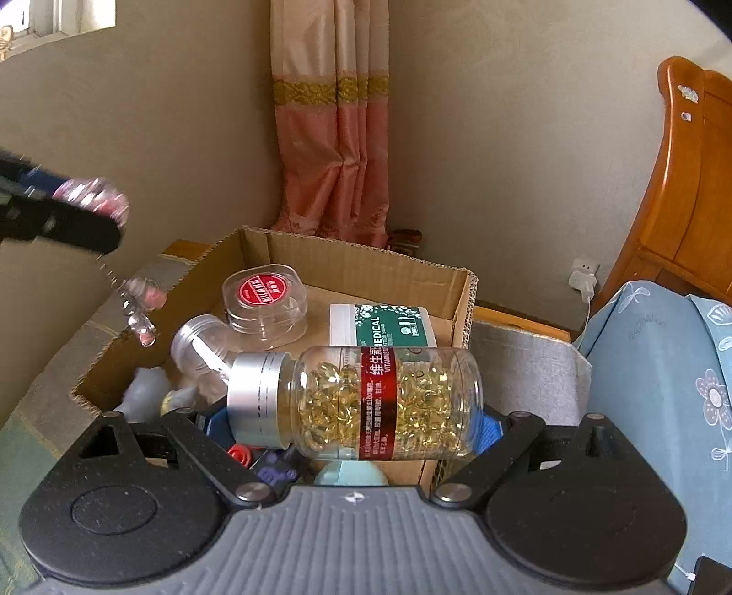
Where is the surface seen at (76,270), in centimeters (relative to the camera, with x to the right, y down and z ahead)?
(-38.7, -6.0, 34.8)

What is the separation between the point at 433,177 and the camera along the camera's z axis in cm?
90.2

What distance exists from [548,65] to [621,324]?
66.0 centimetres

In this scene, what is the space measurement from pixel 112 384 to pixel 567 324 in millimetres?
1234

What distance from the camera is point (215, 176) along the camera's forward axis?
1.866 feet

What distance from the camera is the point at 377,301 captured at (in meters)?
0.354

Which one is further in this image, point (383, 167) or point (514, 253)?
point (514, 253)

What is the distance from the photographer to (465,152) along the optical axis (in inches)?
32.21

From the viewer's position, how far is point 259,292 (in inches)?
11.64

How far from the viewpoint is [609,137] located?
612 mm

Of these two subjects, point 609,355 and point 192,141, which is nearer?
point 192,141

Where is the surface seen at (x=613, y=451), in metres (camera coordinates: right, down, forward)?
(0.068, 0.036, 0.066)

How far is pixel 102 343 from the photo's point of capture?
1.002 ft

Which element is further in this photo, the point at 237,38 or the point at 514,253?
the point at 514,253

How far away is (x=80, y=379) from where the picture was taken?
0.610 feet

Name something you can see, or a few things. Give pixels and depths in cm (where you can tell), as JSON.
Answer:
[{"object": "clear lidded container", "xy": [265, 298]}, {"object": "capsule bottle", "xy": [361, 403], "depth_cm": 10.7}]

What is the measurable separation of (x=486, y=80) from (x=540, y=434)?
902mm
